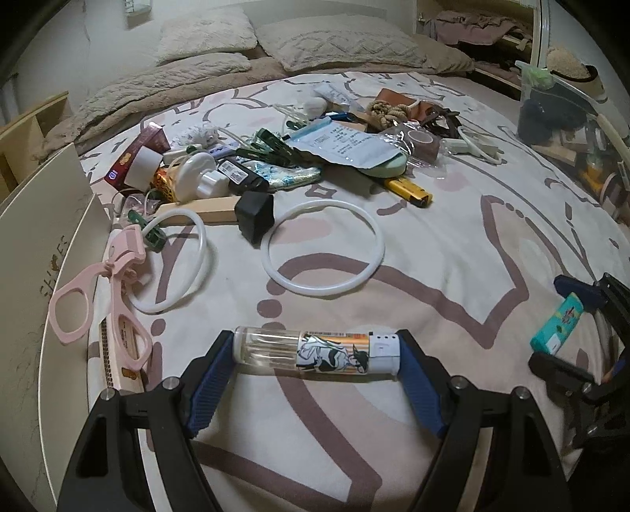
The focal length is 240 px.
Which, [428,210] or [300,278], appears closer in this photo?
[300,278]

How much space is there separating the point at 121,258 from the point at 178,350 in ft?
0.267

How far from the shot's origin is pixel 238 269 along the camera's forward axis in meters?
0.152

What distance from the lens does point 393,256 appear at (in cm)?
14.9

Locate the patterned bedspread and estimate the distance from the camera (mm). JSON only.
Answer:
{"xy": [453, 276], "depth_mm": 136}

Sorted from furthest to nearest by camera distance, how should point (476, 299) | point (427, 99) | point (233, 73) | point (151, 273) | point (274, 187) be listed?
point (233, 73)
point (427, 99)
point (274, 187)
point (151, 273)
point (476, 299)

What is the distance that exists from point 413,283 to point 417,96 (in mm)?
567

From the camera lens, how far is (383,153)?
18.8cm

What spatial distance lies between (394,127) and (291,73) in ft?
2.049

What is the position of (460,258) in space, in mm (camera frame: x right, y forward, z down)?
(103, 145, -8)

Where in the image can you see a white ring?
[323, 248]

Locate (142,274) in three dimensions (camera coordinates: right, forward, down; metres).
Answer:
(-0.133, 0.156, 0.003)

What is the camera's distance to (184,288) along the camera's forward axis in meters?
0.141

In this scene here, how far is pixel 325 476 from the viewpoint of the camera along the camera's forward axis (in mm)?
77

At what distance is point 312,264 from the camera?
0.495 feet

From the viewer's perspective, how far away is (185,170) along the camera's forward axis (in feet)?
0.563

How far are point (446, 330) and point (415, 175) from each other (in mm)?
159

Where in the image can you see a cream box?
(47, 221)

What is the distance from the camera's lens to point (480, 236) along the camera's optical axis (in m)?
0.157

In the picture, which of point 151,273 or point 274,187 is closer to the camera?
point 151,273
